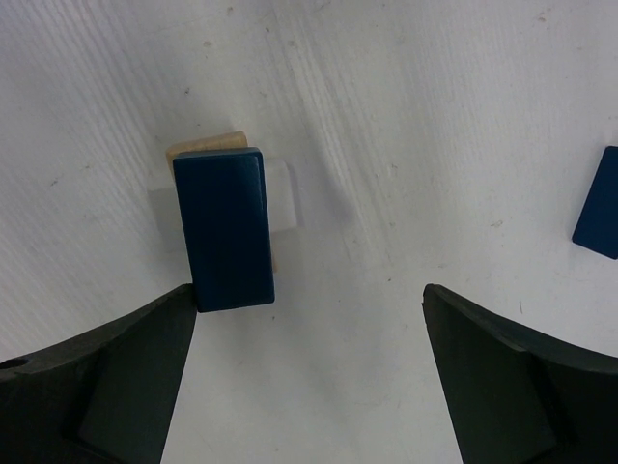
<question>Determine whether the dark blue block at (219,184) is within 7.3 cm of the end-effector fingertips.</question>
<answer>Yes</answer>
